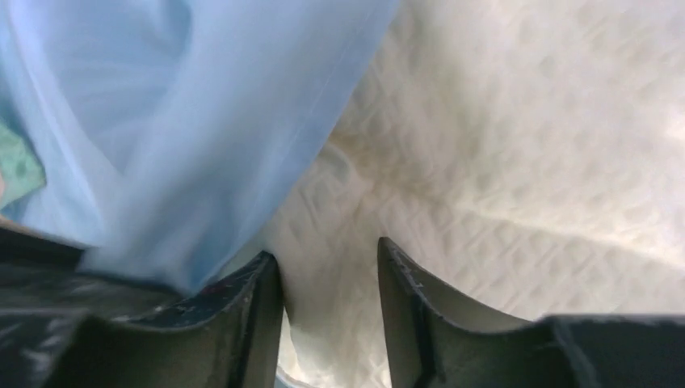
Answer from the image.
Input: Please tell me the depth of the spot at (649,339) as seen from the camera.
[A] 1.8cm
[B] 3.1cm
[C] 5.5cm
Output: B
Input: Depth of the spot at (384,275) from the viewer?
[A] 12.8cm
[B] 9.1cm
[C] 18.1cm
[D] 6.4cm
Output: A
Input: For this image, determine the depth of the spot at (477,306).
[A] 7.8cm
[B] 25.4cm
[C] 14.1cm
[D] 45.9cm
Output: A
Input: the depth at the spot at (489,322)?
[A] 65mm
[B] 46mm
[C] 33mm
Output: A
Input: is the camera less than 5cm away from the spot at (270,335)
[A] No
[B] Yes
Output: A
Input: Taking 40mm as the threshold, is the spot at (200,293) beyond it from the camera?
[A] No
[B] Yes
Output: B
